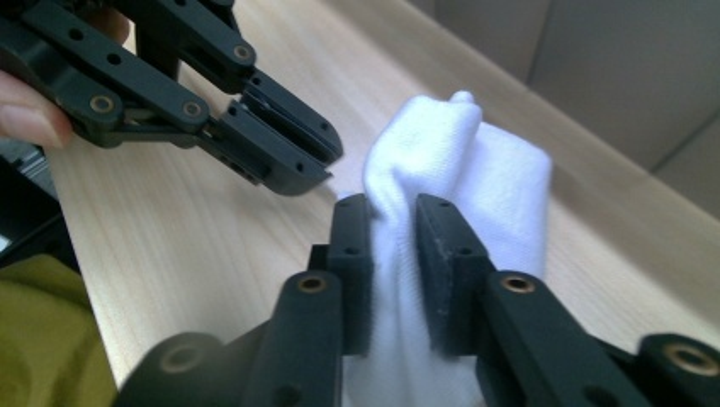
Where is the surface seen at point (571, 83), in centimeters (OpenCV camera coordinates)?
(8.0, -4.5, 13.9)

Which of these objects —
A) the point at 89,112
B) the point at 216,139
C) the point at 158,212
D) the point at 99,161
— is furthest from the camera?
the point at 99,161

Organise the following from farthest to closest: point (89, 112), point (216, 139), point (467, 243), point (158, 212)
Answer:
point (158, 212)
point (216, 139)
point (89, 112)
point (467, 243)

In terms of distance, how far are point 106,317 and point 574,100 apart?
20.8 cm

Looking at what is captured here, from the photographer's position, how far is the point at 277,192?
0.137m

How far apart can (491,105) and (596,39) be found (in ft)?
0.162

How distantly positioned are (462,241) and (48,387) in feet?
0.791

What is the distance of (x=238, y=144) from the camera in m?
0.122

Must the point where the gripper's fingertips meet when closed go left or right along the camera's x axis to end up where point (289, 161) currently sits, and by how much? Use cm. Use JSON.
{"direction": "left", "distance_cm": 3.2}

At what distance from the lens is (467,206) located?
95mm

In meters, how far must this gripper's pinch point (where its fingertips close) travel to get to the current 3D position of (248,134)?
0.052

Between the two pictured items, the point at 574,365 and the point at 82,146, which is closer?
the point at 574,365

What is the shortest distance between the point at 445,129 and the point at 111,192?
16.7cm

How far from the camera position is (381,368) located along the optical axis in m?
0.079

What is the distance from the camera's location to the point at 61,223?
0.382 meters

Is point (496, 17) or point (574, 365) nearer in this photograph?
point (574, 365)

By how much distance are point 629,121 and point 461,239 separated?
10.0cm

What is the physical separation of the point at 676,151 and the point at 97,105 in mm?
176

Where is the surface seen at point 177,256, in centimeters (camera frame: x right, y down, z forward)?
(-7.8, 2.3, 15.7)

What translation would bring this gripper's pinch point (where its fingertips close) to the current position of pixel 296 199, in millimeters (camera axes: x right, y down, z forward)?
(-36, -8, 46)

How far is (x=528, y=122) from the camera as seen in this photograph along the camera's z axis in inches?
6.13

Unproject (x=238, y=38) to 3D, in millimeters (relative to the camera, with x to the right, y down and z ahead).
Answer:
(-40, -55, 122)

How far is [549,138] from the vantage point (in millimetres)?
151

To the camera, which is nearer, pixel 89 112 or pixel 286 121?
pixel 89 112

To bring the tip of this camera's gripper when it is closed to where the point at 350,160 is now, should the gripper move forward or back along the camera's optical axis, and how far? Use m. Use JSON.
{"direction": "forward", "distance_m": 0.050}

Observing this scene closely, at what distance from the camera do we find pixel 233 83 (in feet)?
0.415

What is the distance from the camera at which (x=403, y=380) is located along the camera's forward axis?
0.259ft
